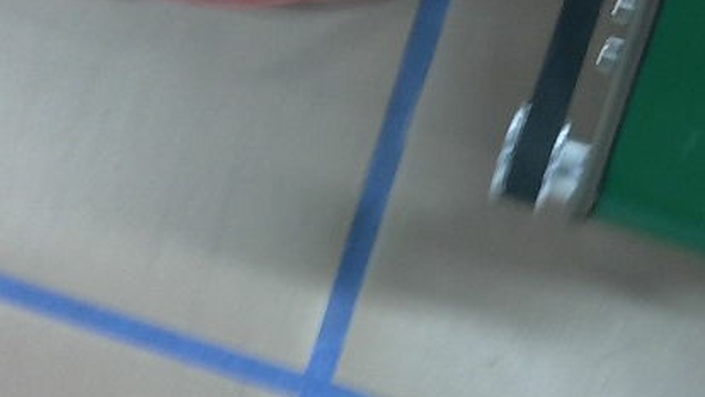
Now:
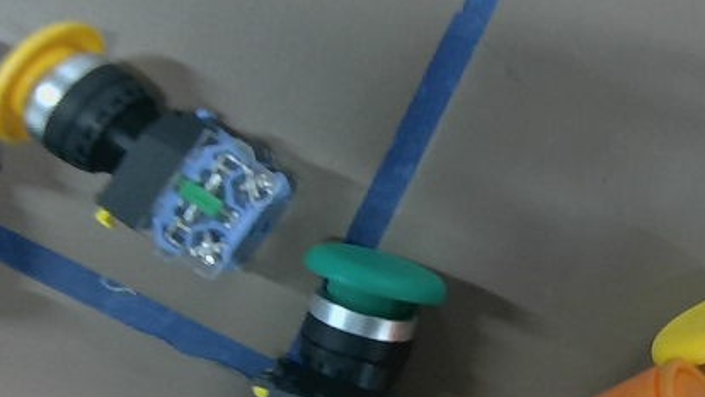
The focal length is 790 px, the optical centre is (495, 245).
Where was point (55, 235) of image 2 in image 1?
out of view
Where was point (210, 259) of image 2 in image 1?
out of view
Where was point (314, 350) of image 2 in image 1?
out of view
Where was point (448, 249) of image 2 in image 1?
out of view
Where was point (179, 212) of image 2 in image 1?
out of view
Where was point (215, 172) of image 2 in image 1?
out of view
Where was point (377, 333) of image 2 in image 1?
out of view
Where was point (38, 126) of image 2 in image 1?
out of view
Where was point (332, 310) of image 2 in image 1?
out of view
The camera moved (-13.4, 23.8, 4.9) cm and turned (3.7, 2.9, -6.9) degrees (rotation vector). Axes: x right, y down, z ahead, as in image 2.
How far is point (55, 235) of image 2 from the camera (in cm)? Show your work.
Match in image 1: out of view, so can't triangulate
Estimated depth ≈ 23.4 cm
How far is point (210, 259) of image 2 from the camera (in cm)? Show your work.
Match in image 1: out of view, so can't triangulate
Estimated depth ≈ 20.5 cm
